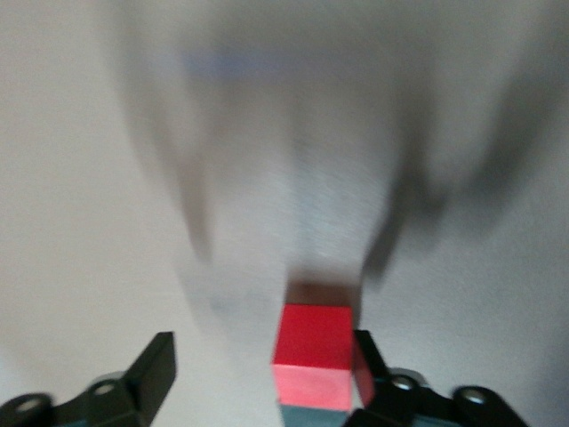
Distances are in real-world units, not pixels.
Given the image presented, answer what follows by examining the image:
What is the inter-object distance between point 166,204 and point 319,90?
8.9 cm

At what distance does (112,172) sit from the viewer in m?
0.157

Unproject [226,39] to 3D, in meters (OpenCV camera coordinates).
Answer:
(-0.020, -0.059, 0.116)

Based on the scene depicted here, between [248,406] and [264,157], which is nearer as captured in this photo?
[264,157]

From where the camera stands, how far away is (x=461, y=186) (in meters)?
0.131

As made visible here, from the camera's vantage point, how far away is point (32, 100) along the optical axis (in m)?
0.142

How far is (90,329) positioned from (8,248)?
0.250ft

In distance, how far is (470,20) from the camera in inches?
3.97

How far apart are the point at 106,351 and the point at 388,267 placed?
21.8cm

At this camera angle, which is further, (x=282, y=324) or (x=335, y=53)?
(x=282, y=324)

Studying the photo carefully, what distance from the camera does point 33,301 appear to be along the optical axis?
0.231 m

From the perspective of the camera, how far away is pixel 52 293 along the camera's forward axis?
221 mm

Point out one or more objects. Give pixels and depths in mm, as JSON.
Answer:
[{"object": "red cube", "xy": [313, 356], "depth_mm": 150}]

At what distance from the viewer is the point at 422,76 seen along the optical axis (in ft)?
0.366

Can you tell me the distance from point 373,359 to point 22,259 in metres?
0.210

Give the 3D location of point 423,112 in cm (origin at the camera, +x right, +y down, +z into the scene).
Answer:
(4.7, -3.5, 11.8)

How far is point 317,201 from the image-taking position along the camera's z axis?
0.147m

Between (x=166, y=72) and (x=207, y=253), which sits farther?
(x=207, y=253)
